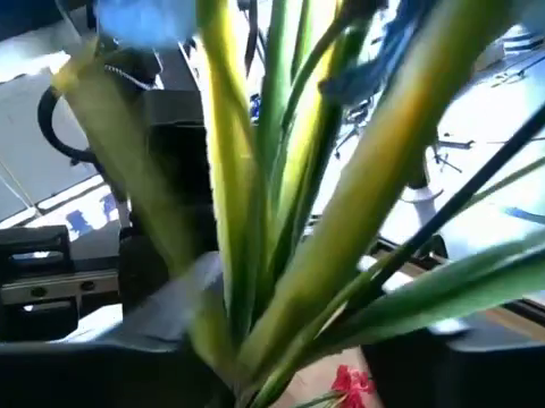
Is the surface at (14, 215) farther from the camera than the surface at (7, 302)? (Y/N) -> Y
I'm trying to figure out if the surface at (56, 206) or the surface at (151, 245) is closer to the camera. Which? -> surface at (151, 245)
Does the surface at (480, 108) sit beyond the 7 metres mark from the camera? (Y/N) -> N
How far does the camera sit from the surface at (55, 278)? Answer in meters. A rough figure will do. Digits only. -> 0.2
What's the range from the camera to the surface at (487, 146)? Answer in meters. A rough figure will do. Digits only. -> 2.9
How far is the surface at (151, 245) to the surface at (487, 146)? Answer in meters. A rough figure will do. Digits only. -> 3.2
